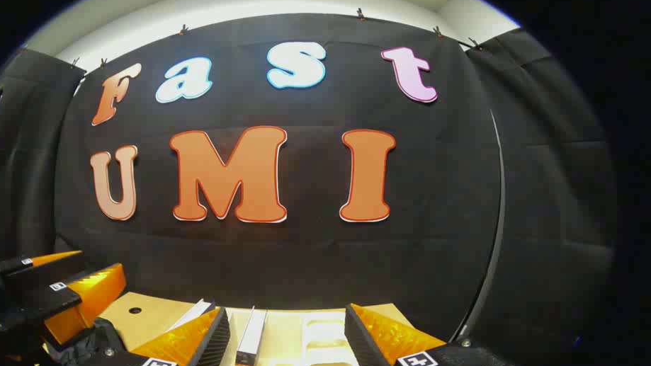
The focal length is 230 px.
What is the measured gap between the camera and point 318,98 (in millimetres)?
622

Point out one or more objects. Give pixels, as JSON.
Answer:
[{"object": "book", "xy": [248, 360]}]

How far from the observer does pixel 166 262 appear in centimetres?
58.6

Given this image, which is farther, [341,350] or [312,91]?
[312,91]

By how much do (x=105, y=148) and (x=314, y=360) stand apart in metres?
1.00

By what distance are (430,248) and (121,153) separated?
3.683 ft

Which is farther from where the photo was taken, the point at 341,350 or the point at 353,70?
the point at 353,70

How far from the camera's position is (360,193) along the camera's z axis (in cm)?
63.3

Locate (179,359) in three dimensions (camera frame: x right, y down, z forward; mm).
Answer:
(-59, 86, 53)

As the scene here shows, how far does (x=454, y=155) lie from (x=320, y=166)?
44.9 centimetres

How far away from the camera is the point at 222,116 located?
0.60m

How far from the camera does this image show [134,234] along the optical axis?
0.57m

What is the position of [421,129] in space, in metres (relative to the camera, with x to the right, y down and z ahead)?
(0.304, -0.194, 0.648)

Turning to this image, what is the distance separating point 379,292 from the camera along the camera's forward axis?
2.196 ft

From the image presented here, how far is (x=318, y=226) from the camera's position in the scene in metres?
0.63

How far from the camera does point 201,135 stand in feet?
1.92

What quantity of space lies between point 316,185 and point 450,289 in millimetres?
679
